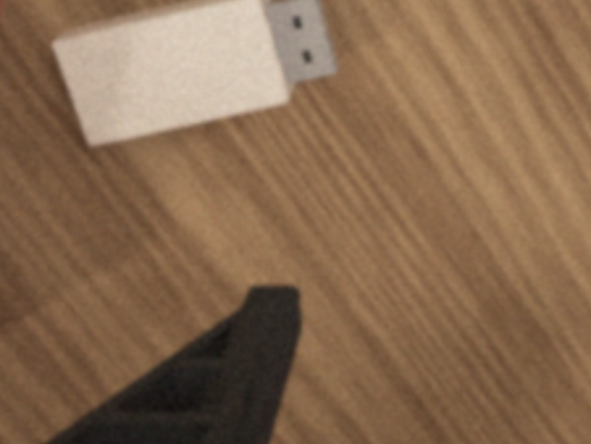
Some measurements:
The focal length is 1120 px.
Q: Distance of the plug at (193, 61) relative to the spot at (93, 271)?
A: Roughly 5.1 cm.
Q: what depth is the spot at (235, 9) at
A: Approximately 18.8 cm.
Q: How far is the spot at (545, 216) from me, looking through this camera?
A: Close to 20.7 cm.
